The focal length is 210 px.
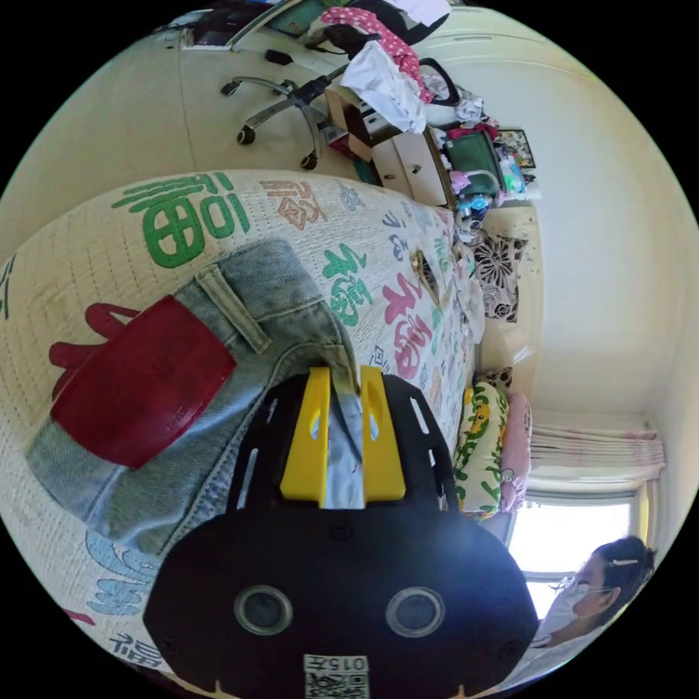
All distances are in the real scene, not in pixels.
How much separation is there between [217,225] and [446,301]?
0.797m

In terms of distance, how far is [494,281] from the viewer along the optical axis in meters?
1.249

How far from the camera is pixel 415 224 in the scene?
54.9 centimetres

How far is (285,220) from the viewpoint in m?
0.203

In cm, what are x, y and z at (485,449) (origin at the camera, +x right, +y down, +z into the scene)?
(88.2, 63.1, 112.3)

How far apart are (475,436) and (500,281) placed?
1.062 metres

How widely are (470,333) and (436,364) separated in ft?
2.449

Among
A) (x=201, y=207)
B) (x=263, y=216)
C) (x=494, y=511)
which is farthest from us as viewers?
(x=494, y=511)

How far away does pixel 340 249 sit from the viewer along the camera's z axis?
278 mm

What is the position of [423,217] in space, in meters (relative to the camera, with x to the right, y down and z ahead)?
(0.247, -0.446, 0.622)

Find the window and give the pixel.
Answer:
(572, 523)

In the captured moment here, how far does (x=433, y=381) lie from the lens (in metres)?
0.642

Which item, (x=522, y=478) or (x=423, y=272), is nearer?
(x=423, y=272)

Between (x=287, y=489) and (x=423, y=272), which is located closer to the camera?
(x=287, y=489)

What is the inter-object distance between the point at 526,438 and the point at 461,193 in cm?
172.9

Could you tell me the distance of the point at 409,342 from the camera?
0.462 metres

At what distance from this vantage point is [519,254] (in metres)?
1.173

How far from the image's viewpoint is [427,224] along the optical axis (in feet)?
2.134
